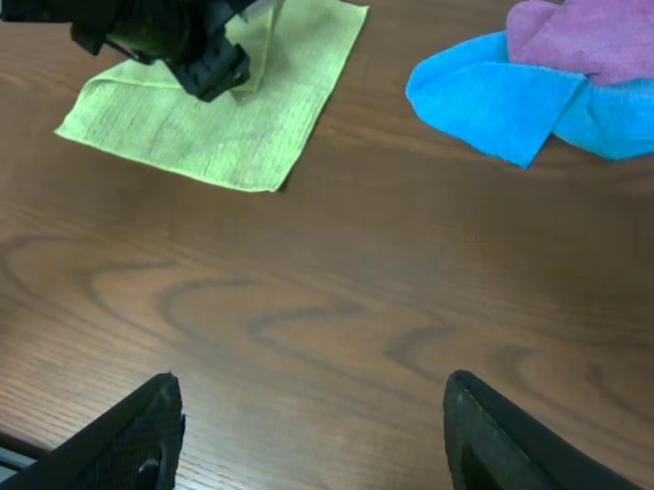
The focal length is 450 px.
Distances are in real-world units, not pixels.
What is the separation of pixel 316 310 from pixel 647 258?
1.042 ft

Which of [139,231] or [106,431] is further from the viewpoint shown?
[139,231]

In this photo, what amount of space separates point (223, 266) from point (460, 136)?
0.290 metres

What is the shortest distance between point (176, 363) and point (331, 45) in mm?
411

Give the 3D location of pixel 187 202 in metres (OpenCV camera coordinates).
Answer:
(-0.154, -0.047, 0.484)

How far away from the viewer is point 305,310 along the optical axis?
0.434m

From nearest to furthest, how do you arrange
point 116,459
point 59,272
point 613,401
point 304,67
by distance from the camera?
1. point 116,459
2. point 613,401
3. point 59,272
4. point 304,67

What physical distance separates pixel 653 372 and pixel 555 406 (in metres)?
0.091

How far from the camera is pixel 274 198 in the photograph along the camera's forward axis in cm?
48.0

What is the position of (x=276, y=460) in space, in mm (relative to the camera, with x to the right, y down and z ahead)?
(-44, 189, 388)

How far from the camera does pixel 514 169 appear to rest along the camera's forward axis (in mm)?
475

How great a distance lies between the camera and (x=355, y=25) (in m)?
0.559

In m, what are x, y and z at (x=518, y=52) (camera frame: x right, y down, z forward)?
(0.208, -0.209, 0.489)

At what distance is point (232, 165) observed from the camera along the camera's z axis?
1.620 feet

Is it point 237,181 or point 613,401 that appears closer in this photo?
point 613,401

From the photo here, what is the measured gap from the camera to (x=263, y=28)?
1.858 ft

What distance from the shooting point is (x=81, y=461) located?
0.058m

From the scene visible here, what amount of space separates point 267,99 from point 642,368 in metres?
0.463

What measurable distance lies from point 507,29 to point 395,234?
0.910 ft

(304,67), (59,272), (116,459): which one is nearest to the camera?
(116,459)

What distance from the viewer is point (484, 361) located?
408mm

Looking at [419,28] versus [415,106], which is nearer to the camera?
[415,106]

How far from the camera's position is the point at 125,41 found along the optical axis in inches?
13.46
